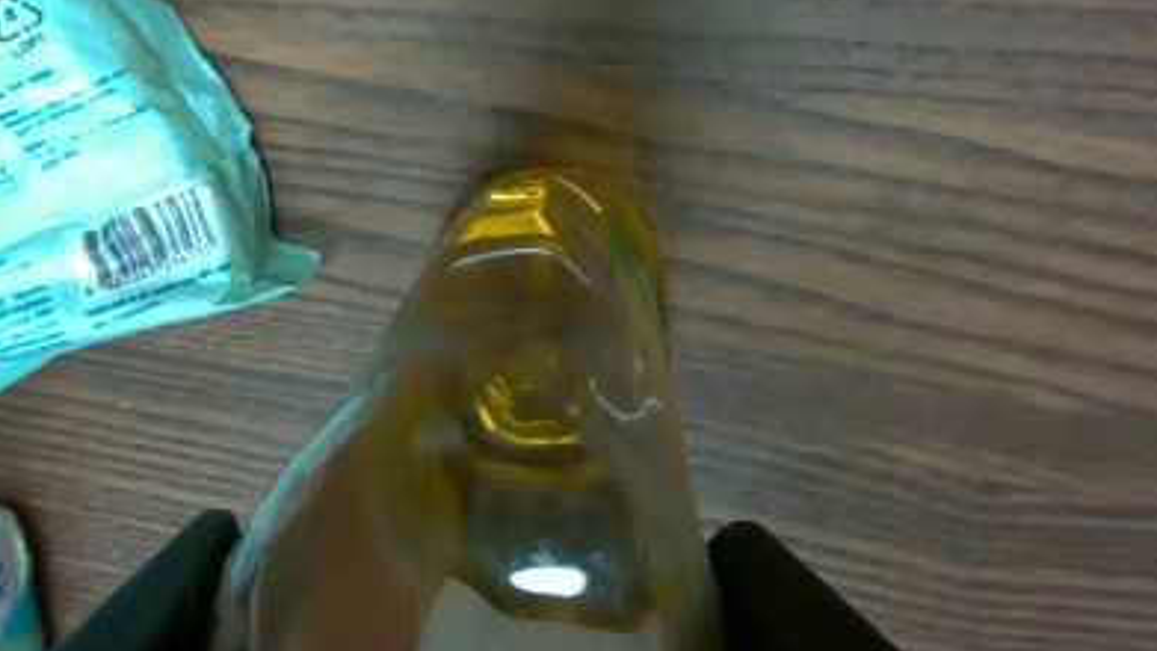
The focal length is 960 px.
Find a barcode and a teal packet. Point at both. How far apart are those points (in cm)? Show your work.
Barcode: pixel (155, 235), depth ≈ 18.0 cm
Teal packet: pixel (19, 217), depth ≈ 17.8 cm
Gap across the image ≈ 2.5 cm
Depth gap = 18.0 − 17.8 = 0.2 cm
Distance = √(gap across the image² + depth gap²) = √(2.5² + 0.2²) = 2.5 cm
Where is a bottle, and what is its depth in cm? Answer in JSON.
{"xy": [471, 608], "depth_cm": 7.8}
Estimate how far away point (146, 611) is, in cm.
7.2
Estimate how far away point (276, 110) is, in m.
0.194
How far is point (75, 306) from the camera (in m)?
0.180
